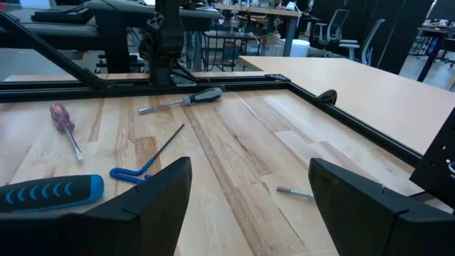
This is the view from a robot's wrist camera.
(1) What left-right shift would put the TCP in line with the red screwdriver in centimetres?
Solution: left 29.8 cm
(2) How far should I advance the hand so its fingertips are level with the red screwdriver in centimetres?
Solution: approx. 27.4 cm
